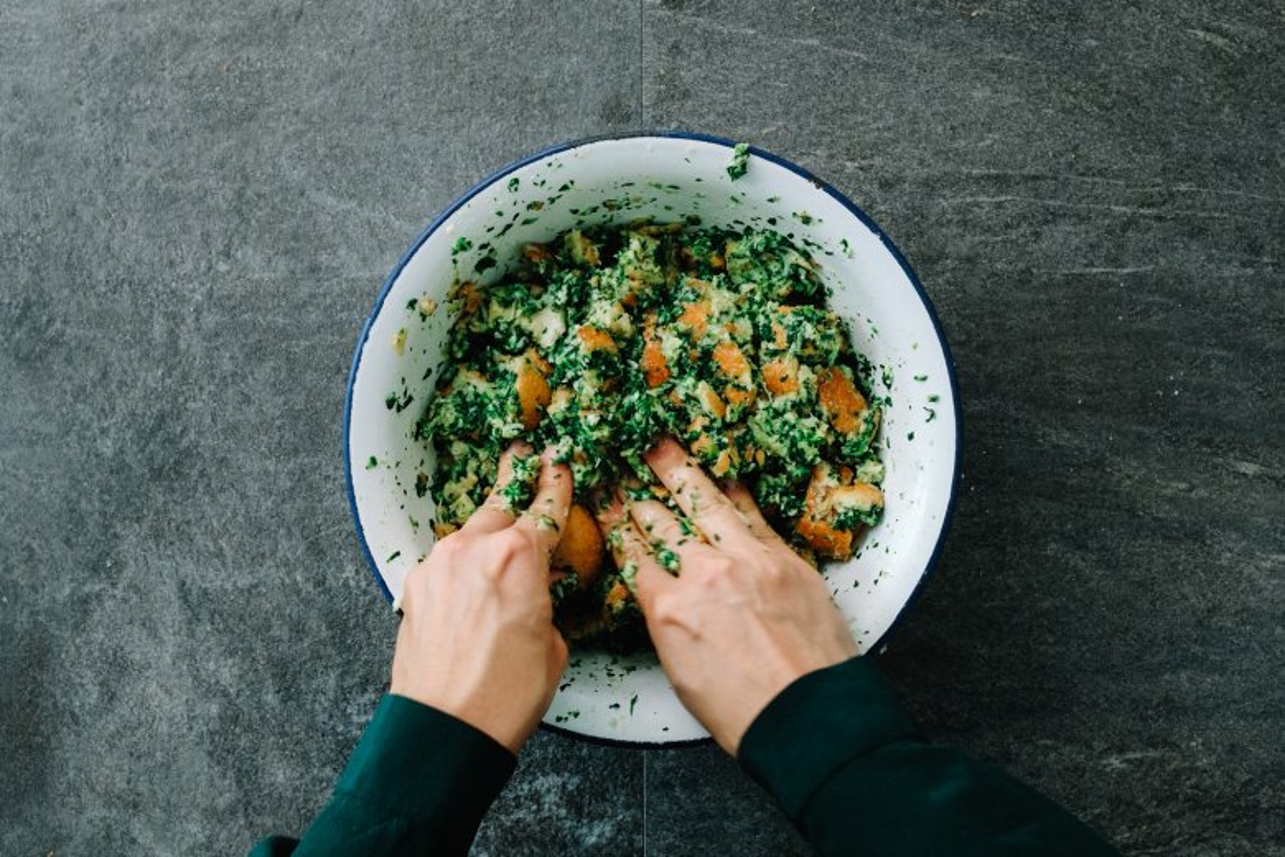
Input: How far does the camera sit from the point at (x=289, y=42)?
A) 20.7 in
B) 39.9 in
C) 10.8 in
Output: B
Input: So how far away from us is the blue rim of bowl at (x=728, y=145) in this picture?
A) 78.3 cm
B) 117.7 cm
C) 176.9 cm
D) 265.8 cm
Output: A
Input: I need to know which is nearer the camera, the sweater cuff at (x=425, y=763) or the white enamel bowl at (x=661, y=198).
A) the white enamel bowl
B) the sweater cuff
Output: B
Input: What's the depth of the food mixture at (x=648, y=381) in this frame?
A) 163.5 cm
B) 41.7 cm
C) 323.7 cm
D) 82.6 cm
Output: D
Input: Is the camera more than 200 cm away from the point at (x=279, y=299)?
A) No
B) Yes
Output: A
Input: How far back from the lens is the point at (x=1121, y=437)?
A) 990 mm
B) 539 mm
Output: A
